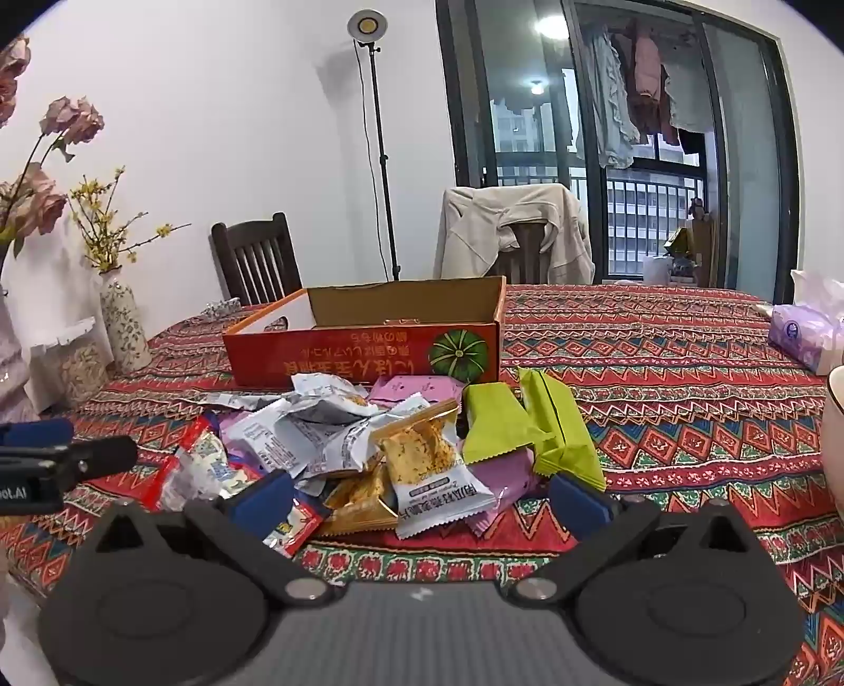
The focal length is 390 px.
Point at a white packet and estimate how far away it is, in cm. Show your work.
Pixel: (435, 489)
Edge pixels: (411, 417), (448, 522)
Size in pixels = √((448 - 411)² + (522 - 417)²) = 111 px
Physical size ≈ 7.0 cm
Depth = focal length · physical size / size in pixels = 390 · 7.0 / 111 = 24.6 cm
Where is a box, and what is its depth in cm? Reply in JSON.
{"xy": [358, 334], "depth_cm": 39.1}
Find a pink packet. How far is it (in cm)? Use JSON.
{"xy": [508, 475], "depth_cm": 24.1}
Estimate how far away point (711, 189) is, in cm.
274.9
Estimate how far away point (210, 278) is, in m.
0.96
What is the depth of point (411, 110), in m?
1.67
